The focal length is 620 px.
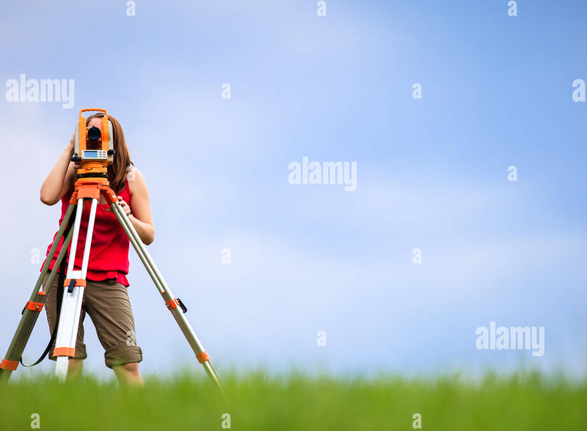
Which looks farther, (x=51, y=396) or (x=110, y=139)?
(x=110, y=139)

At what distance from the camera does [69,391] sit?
399 centimetres

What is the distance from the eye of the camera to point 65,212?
16.2ft

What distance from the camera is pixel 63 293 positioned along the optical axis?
465cm

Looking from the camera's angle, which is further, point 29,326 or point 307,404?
point 29,326

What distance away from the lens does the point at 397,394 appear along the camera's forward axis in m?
3.90

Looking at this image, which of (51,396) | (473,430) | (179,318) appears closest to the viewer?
(473,430)

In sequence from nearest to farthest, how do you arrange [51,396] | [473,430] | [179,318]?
[473,430] < [51,396] < [179,318]

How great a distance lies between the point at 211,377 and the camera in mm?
4422

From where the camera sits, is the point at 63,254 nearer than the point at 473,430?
No

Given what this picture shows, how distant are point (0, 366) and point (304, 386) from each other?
7.76ft

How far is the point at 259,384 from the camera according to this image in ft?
13.7

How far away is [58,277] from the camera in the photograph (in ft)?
16.9

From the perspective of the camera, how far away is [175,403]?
3.83m

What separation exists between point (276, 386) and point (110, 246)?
1.92 m

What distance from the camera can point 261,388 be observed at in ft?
13.3

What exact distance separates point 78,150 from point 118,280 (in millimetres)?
1101

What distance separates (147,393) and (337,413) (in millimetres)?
1259

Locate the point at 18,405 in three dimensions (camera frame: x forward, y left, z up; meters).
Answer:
(3.84, 1.65, -1.15)

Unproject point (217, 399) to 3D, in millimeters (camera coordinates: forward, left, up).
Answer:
(3863, 463, -1134)

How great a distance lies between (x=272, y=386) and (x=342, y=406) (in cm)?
65

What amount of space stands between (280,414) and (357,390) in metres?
0.82

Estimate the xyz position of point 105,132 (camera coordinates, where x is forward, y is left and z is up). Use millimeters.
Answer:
(4843, 1444, 639)
